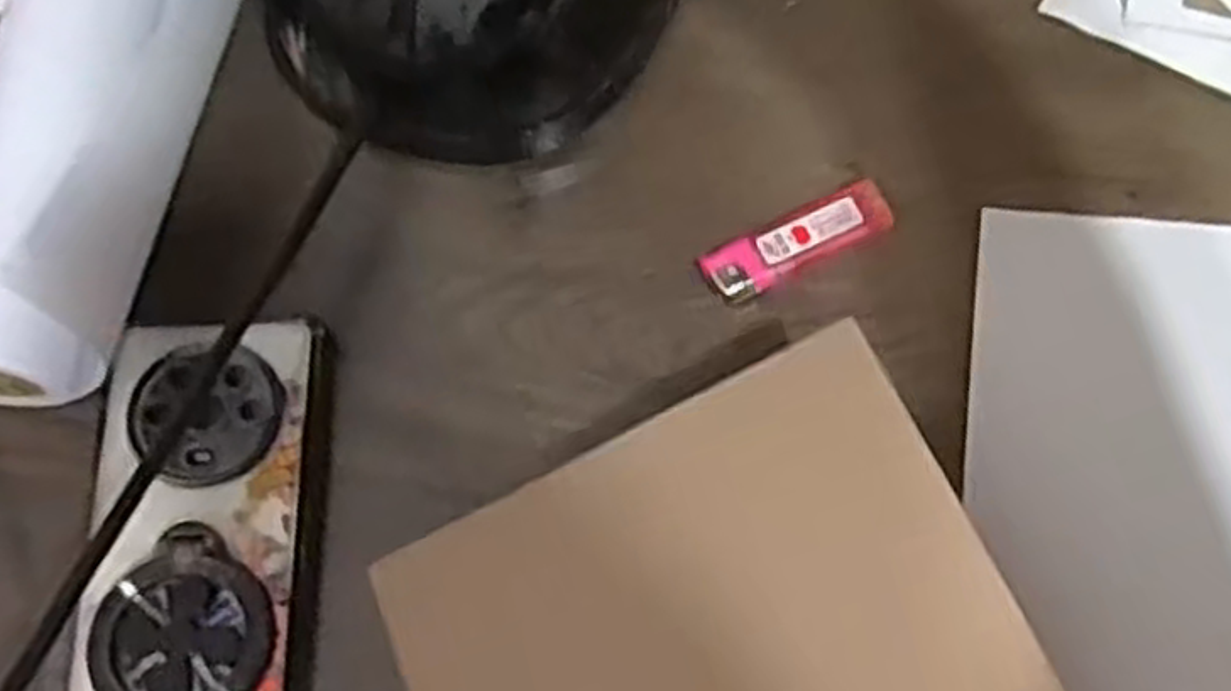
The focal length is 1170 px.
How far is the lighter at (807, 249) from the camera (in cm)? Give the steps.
Opposite edges: (708, 288), (886, 200)
Real span ≈ 7.7 cm
Span in the image = √((886 - 708)² + (288 - 200)²) = 199 px
Depth = focal length × real span / span in the image = 1170 × 7.7 / 199 = 45.3 cm
